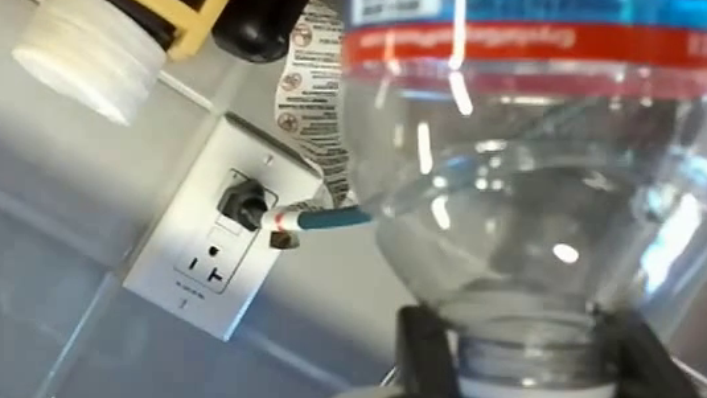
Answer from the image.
Query: what is distance of the surface at (52, 91) to the camera
In millimetres, please.
Result: 516
Query: is the surface at (518, 225) closer than 300 mm to the camera
Return a boolean.
Result: true
Query: Which one is closer to the lens, the surface at (690, 111) or the surface at (168, 344), in this image?
Result: surface at (690, 111)
Query: How much distance separates the camera from the surface at (399, 65) in millimetres?
Result: 146
Query: In three-dimensional space, how far apart are the surface at (399, 65) and the surface at (690, 111) in millimetres?
Result: 42
Query: I need the actual distance from the surface at (168, 344) to the surface at (518, 225), not the on-screen one. In millimetres, please.
Result: 431
Query: What's the depth to the surface at (475, 171) in millimetres?
Result: 146
